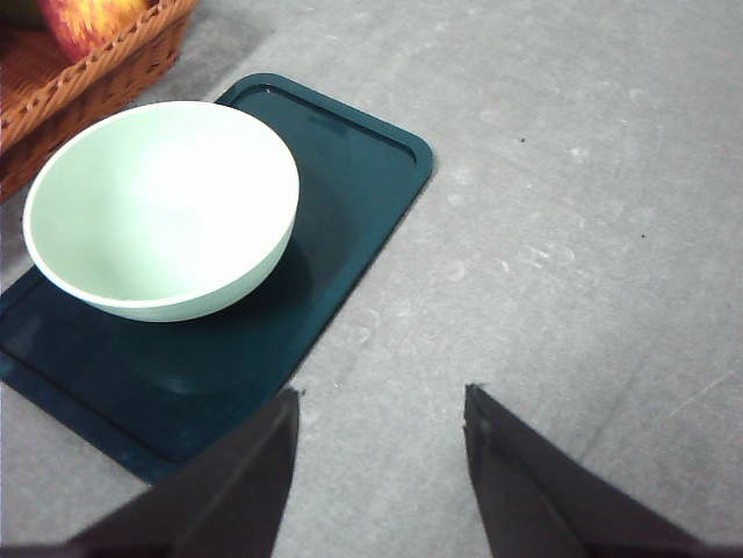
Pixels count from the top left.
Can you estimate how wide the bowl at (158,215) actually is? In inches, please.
Somewhere near 5.1in.
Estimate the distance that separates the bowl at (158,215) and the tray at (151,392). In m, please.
0.109m or so.
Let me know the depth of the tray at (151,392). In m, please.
The camera is 0.275m from the tray at (151,392).
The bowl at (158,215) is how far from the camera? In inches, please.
Estimated at 12.6in.
